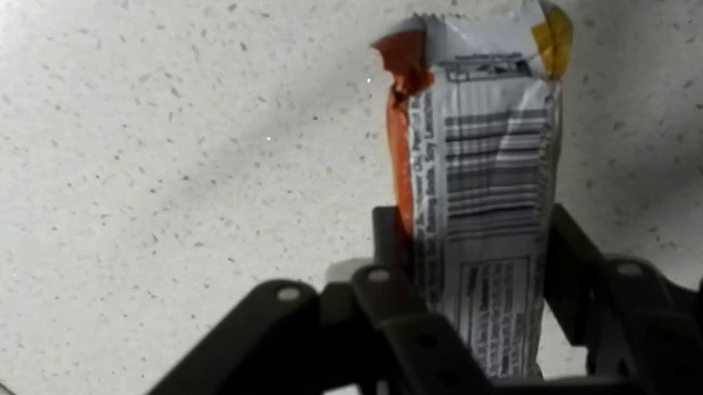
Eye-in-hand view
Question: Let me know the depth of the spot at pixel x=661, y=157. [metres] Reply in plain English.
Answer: It's about 0.203 metres away.

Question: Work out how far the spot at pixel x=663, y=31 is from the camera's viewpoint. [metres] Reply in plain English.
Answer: Maybe 0.183 metres.

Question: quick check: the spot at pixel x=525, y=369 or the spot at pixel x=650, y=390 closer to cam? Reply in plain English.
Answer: That would be the spot at pixel x=650, y=390.

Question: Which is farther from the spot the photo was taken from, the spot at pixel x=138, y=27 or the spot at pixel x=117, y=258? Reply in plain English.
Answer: The spot at pixel x=117, y=258, by depth.

